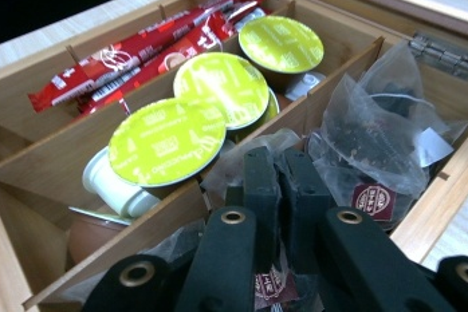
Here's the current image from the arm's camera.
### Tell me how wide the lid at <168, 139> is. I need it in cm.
Around 5.1 cm

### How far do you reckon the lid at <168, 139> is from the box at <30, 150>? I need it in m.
Around 0.068 m

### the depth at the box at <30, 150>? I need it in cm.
Around 13.5 cm

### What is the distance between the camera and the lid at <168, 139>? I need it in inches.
Around 4.9 in

